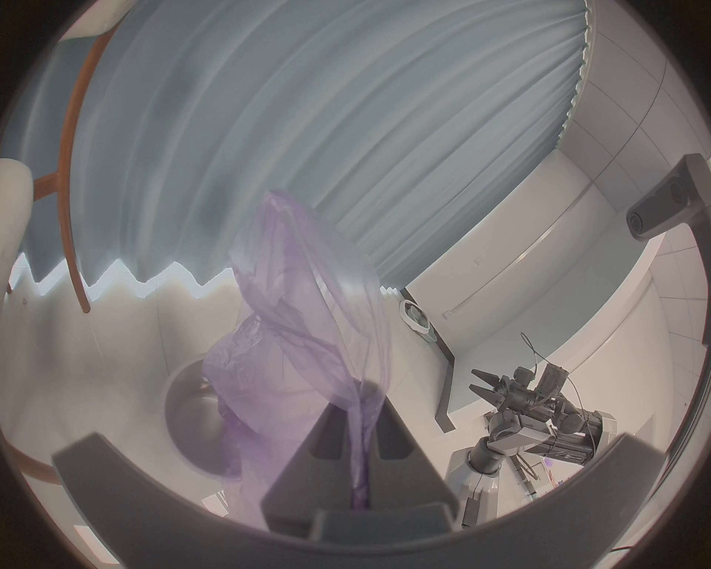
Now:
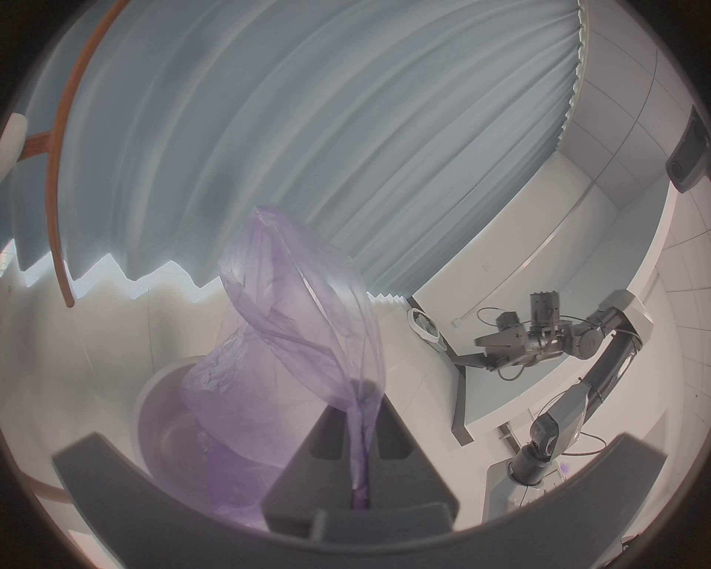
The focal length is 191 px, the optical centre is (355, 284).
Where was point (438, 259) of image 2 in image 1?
[430, 253]
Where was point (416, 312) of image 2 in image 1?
[408, 304]
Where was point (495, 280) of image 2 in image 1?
[487, 275]
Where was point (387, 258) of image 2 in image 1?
[378, 254]
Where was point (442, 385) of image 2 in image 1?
[429, 374]
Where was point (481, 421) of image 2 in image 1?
[465, 410]
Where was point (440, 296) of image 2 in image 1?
[432, 288]
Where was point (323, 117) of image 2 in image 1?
[310, 129]
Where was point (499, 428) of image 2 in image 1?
[484, 417]
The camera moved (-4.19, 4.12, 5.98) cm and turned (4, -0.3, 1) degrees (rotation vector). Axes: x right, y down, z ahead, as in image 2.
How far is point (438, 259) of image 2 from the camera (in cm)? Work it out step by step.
Match in image 1: (430, 253)
Lens distortion: small
Corrected for the turn = (430, 253) rotated by (-4, 0.3, -1) degrees = (430, 265)
Parallax in x = 430 - 438 = -8 px, too small to triangulate
Estimated depth ≈ 152.3 cm
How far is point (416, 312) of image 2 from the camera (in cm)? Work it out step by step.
Match in image 1: (408, 304)
Lens distortion: small
Corrected for the turn = (408, 304) rotated by (-4, 0.3, -1) degrees = (410, 317)
Parallax in x = 410 - 416 = -6 px, too small to triangulate
Estimated depth ≈ 178.5 cm
